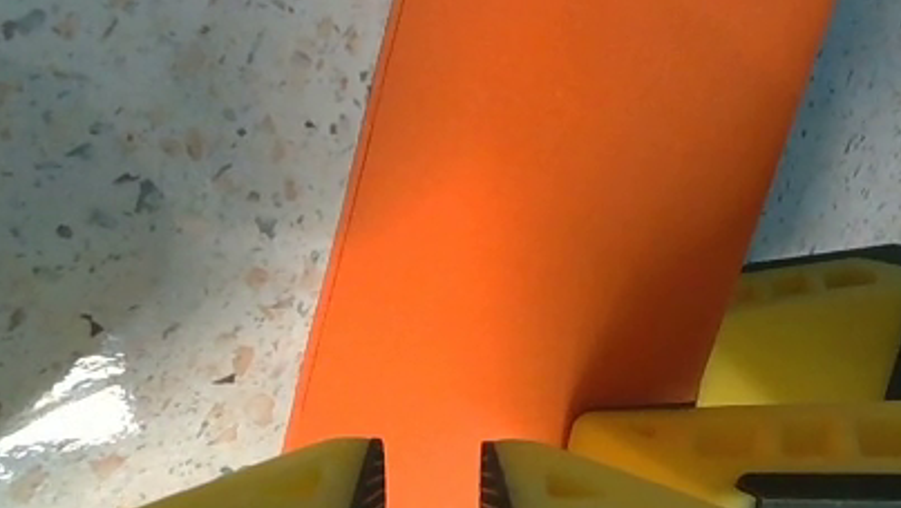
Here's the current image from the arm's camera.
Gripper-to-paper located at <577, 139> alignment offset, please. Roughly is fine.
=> right: 22mm, then up: 14mm
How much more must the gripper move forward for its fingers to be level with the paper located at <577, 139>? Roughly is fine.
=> 56mm
